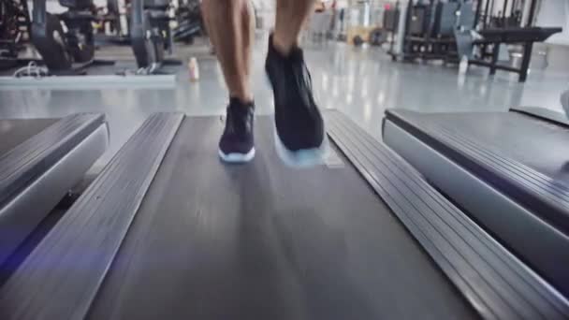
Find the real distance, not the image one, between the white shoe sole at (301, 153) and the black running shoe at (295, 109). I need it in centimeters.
9.7 centimeters
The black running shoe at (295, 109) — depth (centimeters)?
96.8 centimeters
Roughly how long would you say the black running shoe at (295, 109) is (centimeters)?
28.0 centimeters
